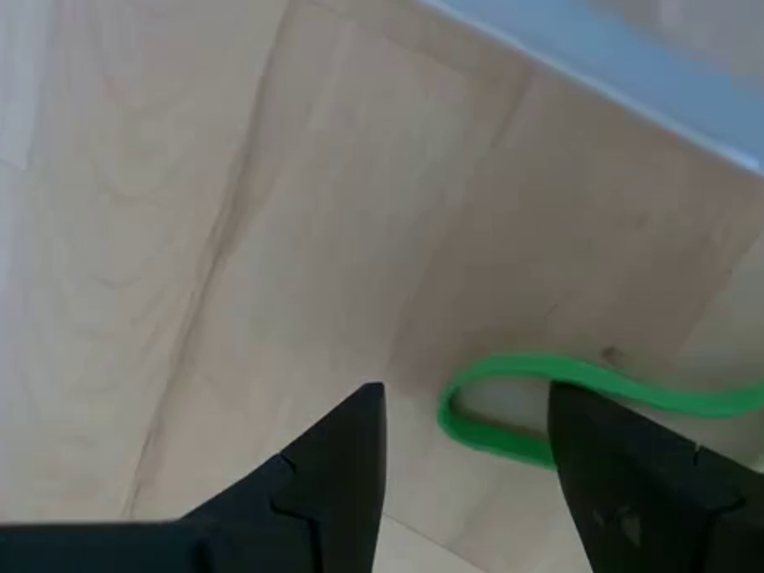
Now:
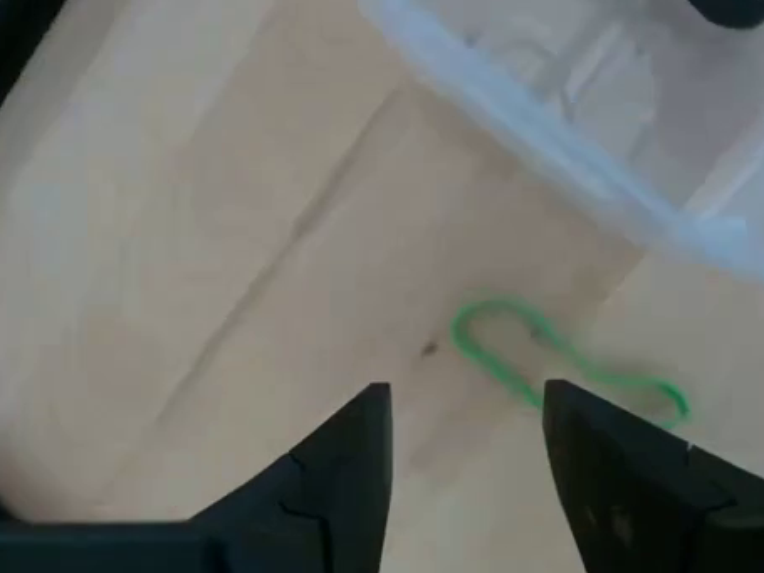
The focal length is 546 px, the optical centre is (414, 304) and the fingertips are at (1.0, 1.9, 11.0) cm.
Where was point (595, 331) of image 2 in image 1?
[693, 338]
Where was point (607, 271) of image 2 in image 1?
[730, 230]
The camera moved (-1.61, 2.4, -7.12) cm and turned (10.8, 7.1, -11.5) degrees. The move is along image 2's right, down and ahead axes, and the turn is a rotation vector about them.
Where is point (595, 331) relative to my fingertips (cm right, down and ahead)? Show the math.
Same point in image 1: (693, 338)
Lens distortion: small
Corrected for the turn = (693, 338) rotated by (-10.8, -7.1, 11.5) degrees = (599, 487)
Parallax in y = 487 - 331 = 156 px
Pixels from centre = 487 - 304 = 183 px
Depth = (focal length · move down - pixels from centre · move ahead) / parallax = (546 · 2.4 - 183 · (-7.12)) / 156 = (1310.4 - (-1302.96)) / 156 = 2613.36 / 156 = 16.8 cm
Right of the camera = (x - centre x) · depth / focal length = (595 - 414) · 16.8 / 546 = 5.6 cm
Down from the camera = (y - centre y) · depth / focal length = (331 - 304) · 16.8 / 546 = 0.8 cm
From the fingertips = (right, down, depth) - fingertips = (5.6, 0.8, 16.8) - (1.0, 1.9, 11.0) = (4.6, -1.1, 5.8) cm
If I closed now, would that point be between the fingertips? no
